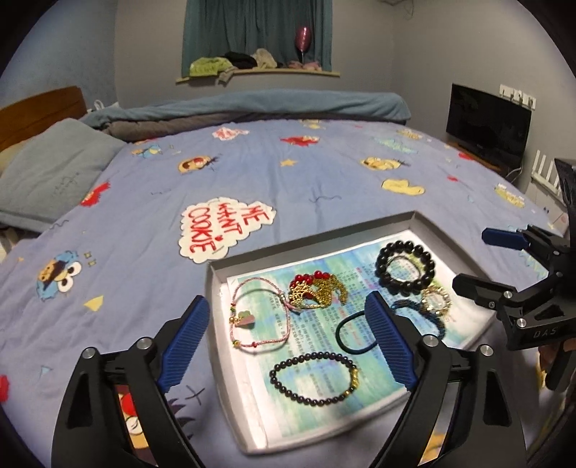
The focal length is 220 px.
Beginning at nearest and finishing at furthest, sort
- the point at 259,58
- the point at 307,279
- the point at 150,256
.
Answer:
the point at 307,279, the point at 150,256, the point at 259,58

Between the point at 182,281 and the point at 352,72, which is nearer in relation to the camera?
the point at 182,281

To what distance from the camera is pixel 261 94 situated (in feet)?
3.037

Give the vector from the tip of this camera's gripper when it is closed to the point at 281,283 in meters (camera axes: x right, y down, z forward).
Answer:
(-0.007, 0.015, 0.112)

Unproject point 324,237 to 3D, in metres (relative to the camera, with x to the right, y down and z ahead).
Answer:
(0.044, 0.000, 0.260)

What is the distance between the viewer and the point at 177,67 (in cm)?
140.2

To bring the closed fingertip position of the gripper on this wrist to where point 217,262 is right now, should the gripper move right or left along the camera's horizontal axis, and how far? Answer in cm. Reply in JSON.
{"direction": "left", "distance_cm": 7.5}

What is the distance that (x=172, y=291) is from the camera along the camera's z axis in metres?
0.228

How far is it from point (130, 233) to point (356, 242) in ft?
1.161

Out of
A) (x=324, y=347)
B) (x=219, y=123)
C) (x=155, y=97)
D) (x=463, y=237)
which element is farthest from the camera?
(x=155, y=97)

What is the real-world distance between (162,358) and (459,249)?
313 mm

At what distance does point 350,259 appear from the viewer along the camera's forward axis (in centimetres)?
26.8

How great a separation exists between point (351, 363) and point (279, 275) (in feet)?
0.415

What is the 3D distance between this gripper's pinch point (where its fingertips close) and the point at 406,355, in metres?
0.079

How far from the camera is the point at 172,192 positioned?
1.356ft

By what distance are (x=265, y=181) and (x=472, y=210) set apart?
0.458 metres

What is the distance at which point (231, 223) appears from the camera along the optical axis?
32.7 centimetres

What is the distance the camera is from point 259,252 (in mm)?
242

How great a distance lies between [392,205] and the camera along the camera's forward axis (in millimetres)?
367

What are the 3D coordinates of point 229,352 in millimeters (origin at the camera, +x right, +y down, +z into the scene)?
(-53, 104, 179)

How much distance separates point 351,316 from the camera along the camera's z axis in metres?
0.204

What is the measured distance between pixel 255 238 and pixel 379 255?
0.165m

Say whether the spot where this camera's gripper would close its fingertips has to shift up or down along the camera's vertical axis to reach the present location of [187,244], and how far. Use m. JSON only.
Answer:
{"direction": "up", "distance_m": 0.026}

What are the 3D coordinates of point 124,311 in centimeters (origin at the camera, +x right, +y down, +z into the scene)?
(-19.0, 8.6, 19.7)

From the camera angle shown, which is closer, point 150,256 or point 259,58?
point 150,256

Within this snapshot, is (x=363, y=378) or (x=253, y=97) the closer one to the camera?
(x=363, y=378)

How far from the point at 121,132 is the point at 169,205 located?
0.826 meters
